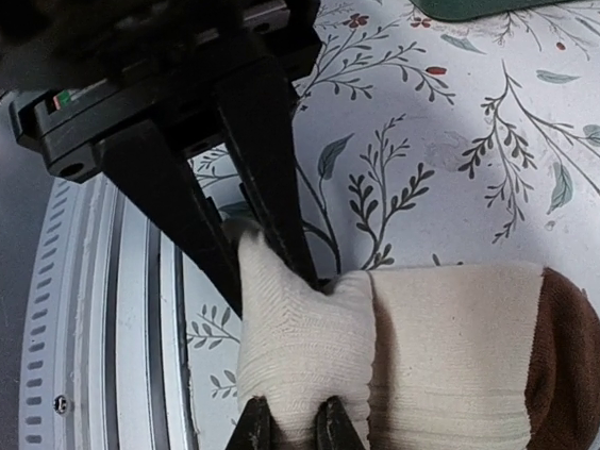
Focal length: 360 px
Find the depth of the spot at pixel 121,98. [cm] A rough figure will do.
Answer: It's roughly 8 centimetres from the lens.
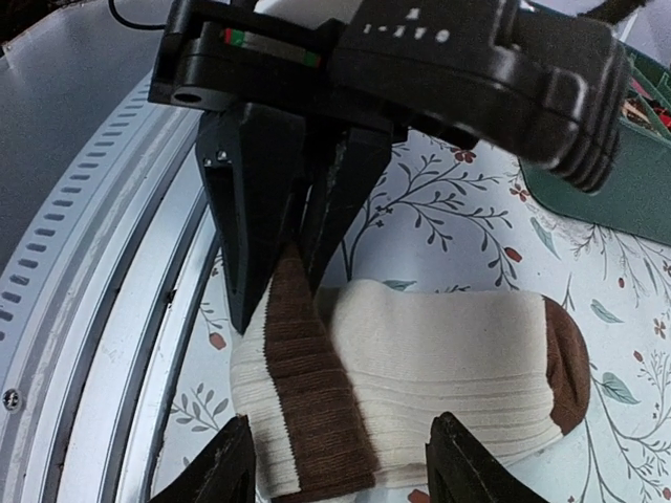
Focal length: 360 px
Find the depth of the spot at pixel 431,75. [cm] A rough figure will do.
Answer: It's roughly 4 centimetres from the lens.
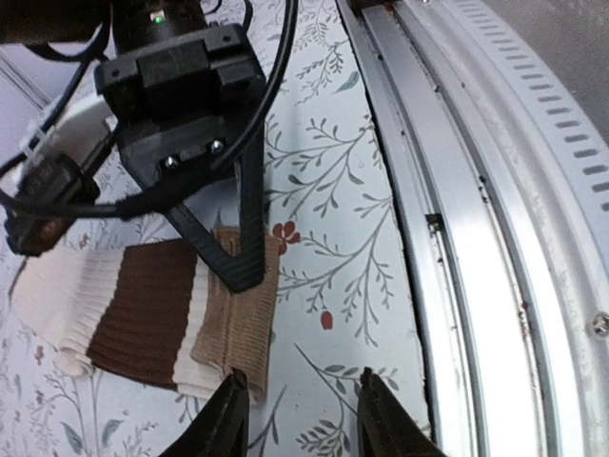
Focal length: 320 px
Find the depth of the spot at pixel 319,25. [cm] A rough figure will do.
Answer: It's roughly 26 centimetres from the lens.
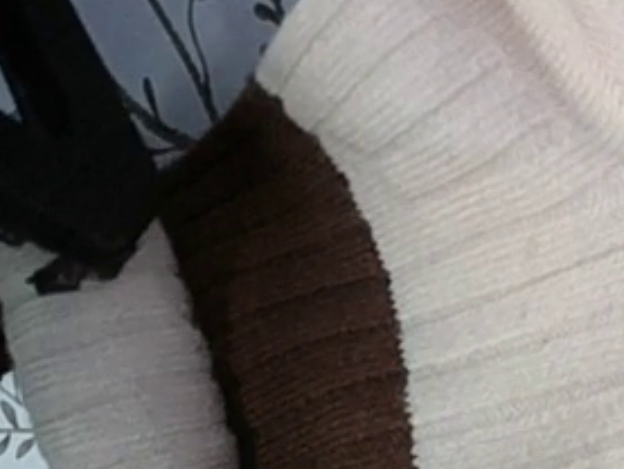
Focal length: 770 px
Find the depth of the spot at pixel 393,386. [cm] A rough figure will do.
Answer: It's roughly 9 centimetres from the lens.
